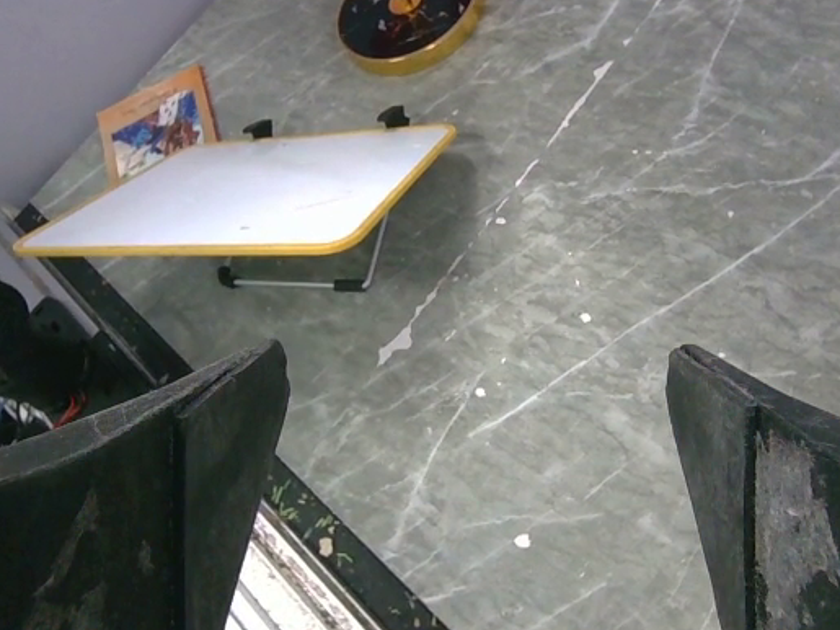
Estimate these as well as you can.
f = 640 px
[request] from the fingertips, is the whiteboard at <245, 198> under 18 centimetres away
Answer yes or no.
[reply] no
